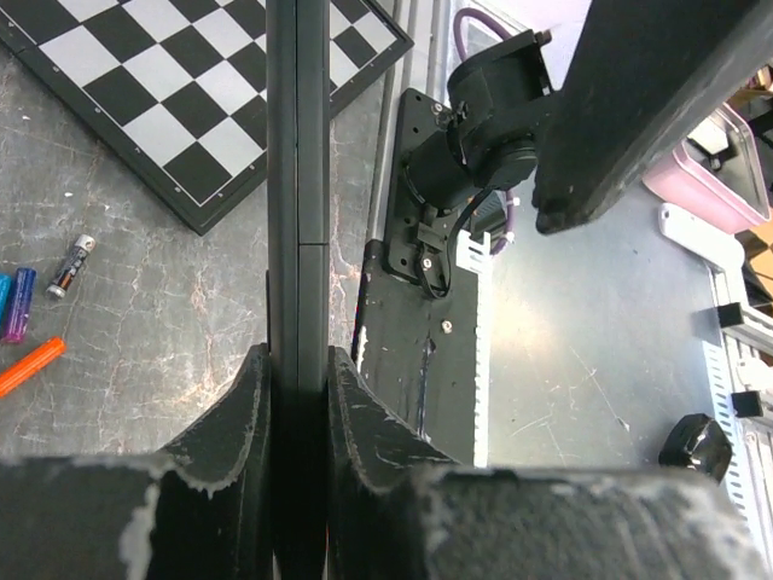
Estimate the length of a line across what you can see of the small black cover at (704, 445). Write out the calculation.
Physical span ≈ 6.3 cm
Opposite edges: (668, 435), (731, 453)
Apparent span = √((731 - 668)² + (453 - 435)²) = 66 px
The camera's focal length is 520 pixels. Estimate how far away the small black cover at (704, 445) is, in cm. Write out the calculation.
Distance from the camera = focal length × physical span / apparent span = 520 × 6.3 / 66 = 49.6 cm
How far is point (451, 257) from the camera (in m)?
0.46
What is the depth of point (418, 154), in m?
0.44
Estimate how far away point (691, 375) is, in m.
0.58
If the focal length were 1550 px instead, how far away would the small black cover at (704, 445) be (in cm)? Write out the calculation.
Distance from the camera = focal length × physical span / apparent span = 1550 × 6.3 / 66 = 148.0 cm
